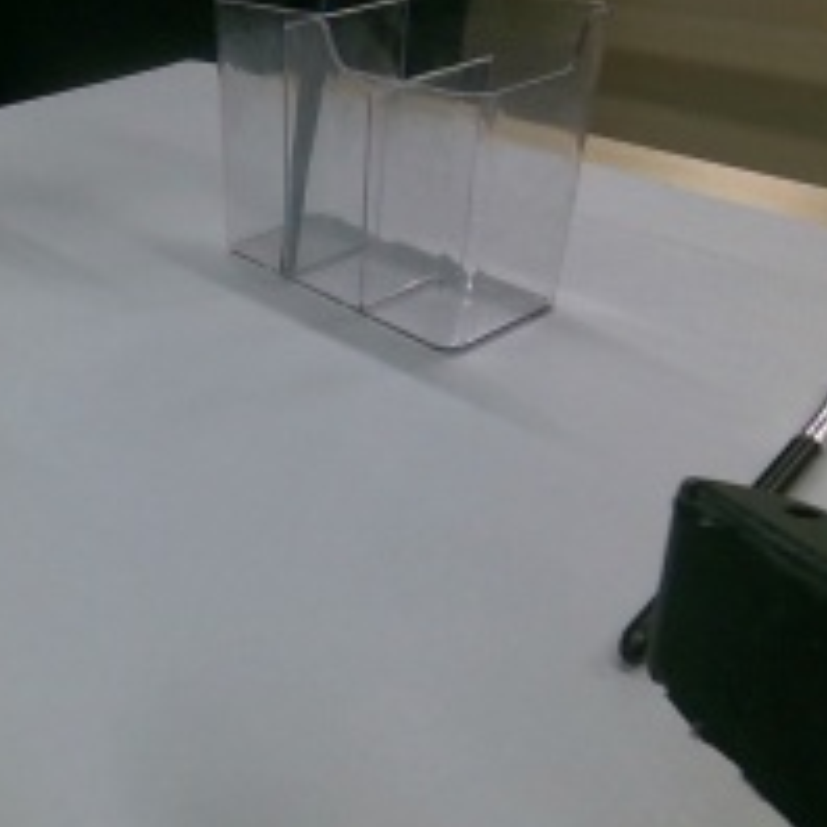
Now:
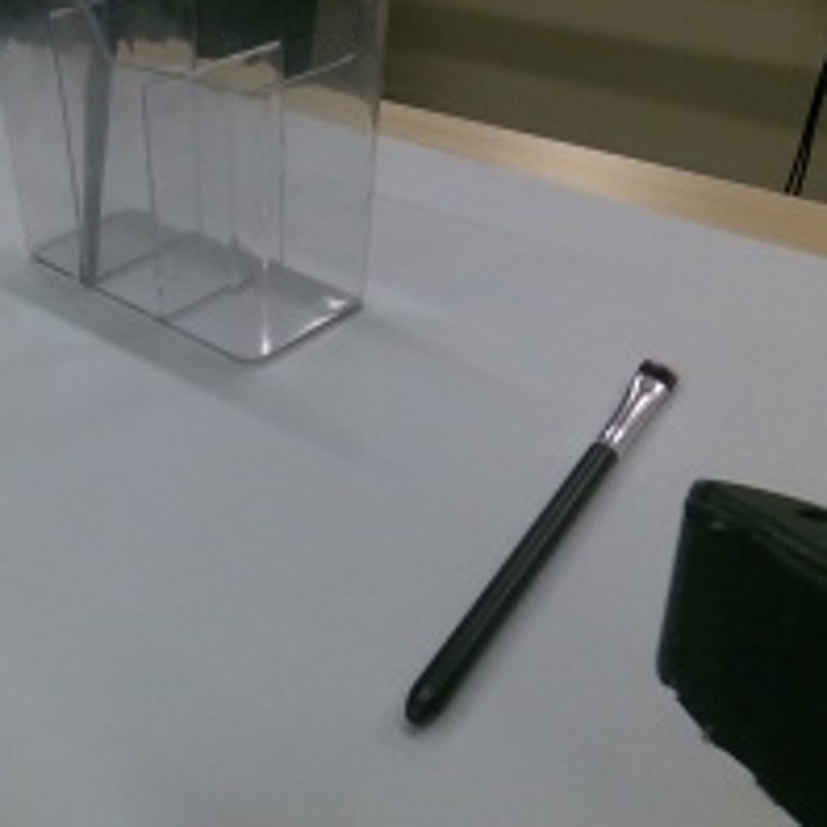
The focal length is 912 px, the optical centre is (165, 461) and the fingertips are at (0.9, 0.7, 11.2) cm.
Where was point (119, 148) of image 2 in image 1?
[326, 151]
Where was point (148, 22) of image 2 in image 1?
[363, 37]
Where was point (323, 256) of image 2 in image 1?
[519, 259]
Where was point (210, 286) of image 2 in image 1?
[408, 282]
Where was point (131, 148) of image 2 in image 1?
[340, 153]
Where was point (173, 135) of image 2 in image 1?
[390, 138]
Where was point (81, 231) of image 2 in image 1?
[284, 226]
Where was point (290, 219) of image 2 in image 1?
[488, 222]
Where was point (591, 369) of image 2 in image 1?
[788, 372]
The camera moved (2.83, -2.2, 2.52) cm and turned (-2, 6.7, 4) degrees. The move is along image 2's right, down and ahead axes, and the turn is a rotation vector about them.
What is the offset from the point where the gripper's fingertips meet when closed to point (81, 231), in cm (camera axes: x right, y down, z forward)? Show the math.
In image 1: (284, 226)
Lens distortion: small
With the camera's turn undone = (284, 226) rotated by (2, -6.7, -4) degrees = (160, 190)
Shift in x = 160 − 81 = 79 px
Pixels from centre = 160 − 165 = -5 px
Depth = (focal length × move right − pixels from centre × move ahead) / shift = (912 × 2.83 − (-5) × 2.52) / 79 = (2580.96 − (-12.6)) / 79 = 2593.56 / 79 = 32.8 cm
Right of the camera = (x − centre x) × depth / focal length = (81 − 165) × 32.8 / 912 = -3.0 cm
Down from the camera = (y − centre y) × depth / focal length = (231 − 461) × 32.8 / 912 = -8.3 cm
From the fingertips = (right, down, depth) − fingertips = (-3.0, -8.3, 32.8) − (0.9, 0.7, 11.2) = (-3.9, -9.0, 21.6) cm
Between the fingers? no
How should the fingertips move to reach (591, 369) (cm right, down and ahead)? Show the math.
In image 1: (788, 372)
Lens distortion: small
With the camera's turn undone = (788, 372) rotated by (2, -6.7, -4) degrees = (637, 310)
Shift in y = 310 − 369 = -59 px
Pixels from centre = 310 − 461 = -151 px
Depth = (focal length × move down − pixels from centre × move ahead) / shift = (912 × (-2.2) − (-151) × 2.52) / (-59) = (-2006.4 − (-380.52)) / (-59) = -1625.88 / (-59) = 27.6 cm
Right of the camera = (x − centre x) × depth / focal length = (591 − 165) × 27.6 / 912 = 12.9 cm
Down from the camera = (y − centre y) × depth / focal length = (369 − 461) × 27.6 / 912 = -2.8 cm
From the fingertips = (right, down, depth) − fingertips = (12.9, -2.8, 27.6) − (0.9, 0.7, 11.2) = (12.0, -3.5, 16.4) cm
Between the fingers? no
